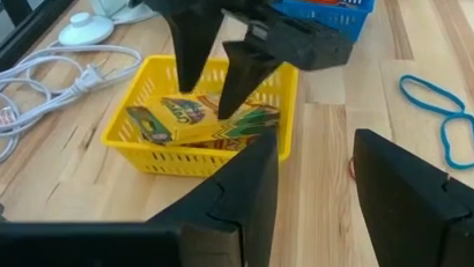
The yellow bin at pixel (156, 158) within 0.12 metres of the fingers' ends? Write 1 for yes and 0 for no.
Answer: 0
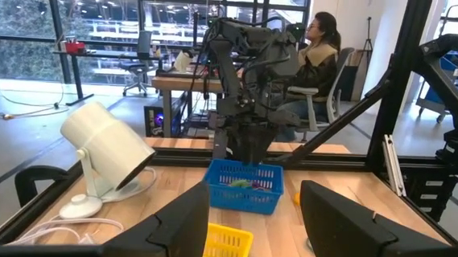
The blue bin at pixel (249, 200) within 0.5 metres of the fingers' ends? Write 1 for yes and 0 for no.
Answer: 1
